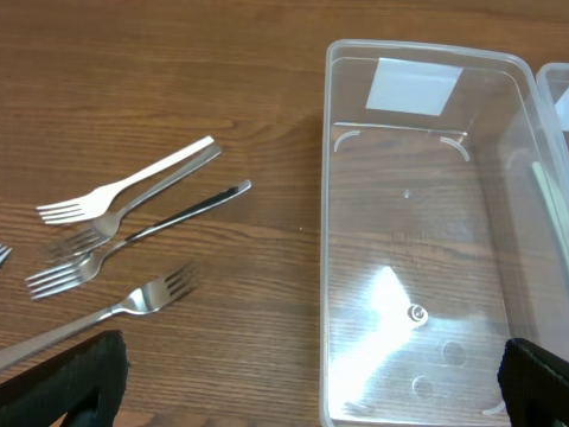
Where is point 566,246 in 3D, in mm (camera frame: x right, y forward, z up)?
(205, 263, -24)

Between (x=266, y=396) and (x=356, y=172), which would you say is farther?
(x=356, y=172)

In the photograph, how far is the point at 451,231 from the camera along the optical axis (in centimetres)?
35.8

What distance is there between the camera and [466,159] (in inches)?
15.69

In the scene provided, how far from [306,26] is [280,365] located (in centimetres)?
41.1

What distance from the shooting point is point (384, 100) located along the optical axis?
384 mm

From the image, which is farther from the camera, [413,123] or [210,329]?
[413,123]

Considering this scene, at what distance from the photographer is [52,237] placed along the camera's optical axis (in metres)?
0.35

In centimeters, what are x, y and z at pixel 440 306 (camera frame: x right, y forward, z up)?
(13.6, 32.4, -8.1)

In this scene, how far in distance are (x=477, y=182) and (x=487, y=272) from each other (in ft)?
0.33

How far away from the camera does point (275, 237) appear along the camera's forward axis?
13.92 inches

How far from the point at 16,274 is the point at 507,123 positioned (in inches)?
18.10

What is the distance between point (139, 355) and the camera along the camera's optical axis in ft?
1.00

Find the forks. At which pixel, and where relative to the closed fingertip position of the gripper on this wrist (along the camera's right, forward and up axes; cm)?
[108, 197], offset (-16.8, 27.3, 4.9)

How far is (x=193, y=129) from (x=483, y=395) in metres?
0.36

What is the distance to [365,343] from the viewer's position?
0.31 metres

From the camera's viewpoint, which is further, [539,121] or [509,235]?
[509,235]

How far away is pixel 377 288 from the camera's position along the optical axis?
33.2 centimetres
